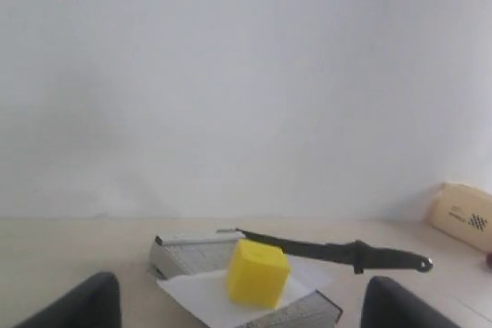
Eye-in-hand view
- What's the distance between the gripper's fingertips and the paper at pixel (201, 293) in centimeters? No need to be exact. Format: JSON
- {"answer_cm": 44}
- Report fingertip-to-cube at pixel (260, 267) range. Report lengths in centimeters. No need to be exact. Format: JSON
- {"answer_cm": 42}
